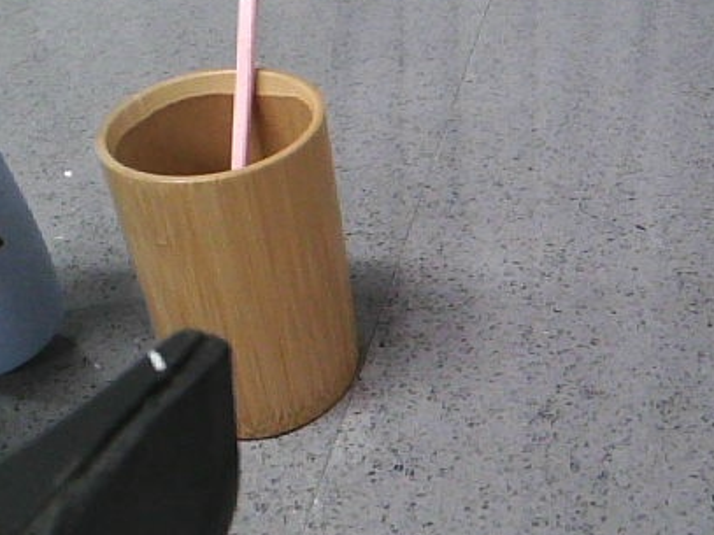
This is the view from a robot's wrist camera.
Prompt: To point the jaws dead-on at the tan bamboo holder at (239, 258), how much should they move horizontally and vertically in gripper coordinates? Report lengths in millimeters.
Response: 86 mm to the left; 73 mm down

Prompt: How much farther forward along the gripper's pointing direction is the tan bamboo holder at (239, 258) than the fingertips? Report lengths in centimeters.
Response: 17.5 cm

